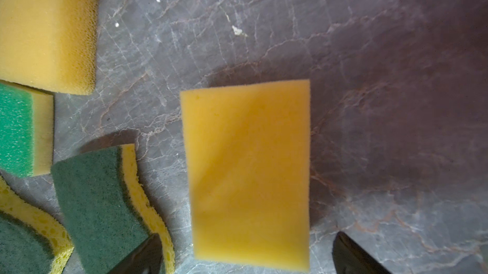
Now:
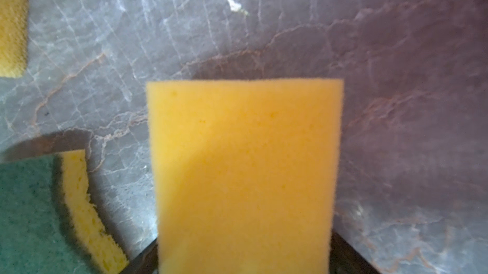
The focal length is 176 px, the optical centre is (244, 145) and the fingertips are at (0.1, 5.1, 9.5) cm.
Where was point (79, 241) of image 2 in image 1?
[134, 207]
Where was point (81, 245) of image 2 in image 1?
[135, 210]
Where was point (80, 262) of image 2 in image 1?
[136, 221]
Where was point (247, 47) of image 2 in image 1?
[247, 60]
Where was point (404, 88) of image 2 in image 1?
[371, 81]
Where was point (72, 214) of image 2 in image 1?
[129, 189]
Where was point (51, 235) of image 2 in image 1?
[117, 201]
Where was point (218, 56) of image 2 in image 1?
[226, 68]
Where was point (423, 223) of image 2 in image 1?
[396, 189]
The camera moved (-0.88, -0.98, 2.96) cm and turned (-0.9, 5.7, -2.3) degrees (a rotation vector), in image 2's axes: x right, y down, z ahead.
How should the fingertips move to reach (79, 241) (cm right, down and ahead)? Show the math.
In image 1: (134, 207)
Lens distortion: small
Corrected for the turn = (134, 207) rotated by (0.9, -5.7, 2.3) degrees = (106, 203)
Shift in y = 203 - 241 = -38 px
Pixels from centre = 203 - 145 = 58 px
Depth = (focal length * move down - pixels from centre * move ahead) / shift = (176 * (-0.98) - 58 * 2.96) / (-38) = (-172.48 - 171.68) / (-38) = -344.16 / (-38) = 9.1 cm
Right of the camera ~ -8.5 cm
Down from the camera ~ 4.6 cm
Offset = (right, down, depth) - fingertips = (-8.5, 4.6, 9.1) - (0.1, 5.1, 9.5) = (-8.6, -0.5, -0.4) cm
Between the fingers? no
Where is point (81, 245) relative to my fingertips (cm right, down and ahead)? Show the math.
In image 1: (135, 210)
Lens distortion: small
Corrected for the turn = (135, 210) rotated by (0.9, -5.7, 2.3) degrees = (107, 206)
Shift in y = 206 - 245 = -39 px
Pixels from centre = 206 - 145 = 61 px
Depth = (focal length * move down - pixels from centre * move ahead) / shift = (176 * (-0.98) - 61 * 2.96) / (-39) = (-172.48 - 180.56) / (-39) = -353.04 / (-39) = 9.1 cm
Right of the camera ~ -8.4 cm
Down from the camera ~ 4.8 cm
Offset = (right, down, depth) - fingertips = (-8.4, 4.8, 9.1) - (0.1, 5.1, 9.5) = (-8.5, -0.3, -0.4) cm
Between the fingers? no
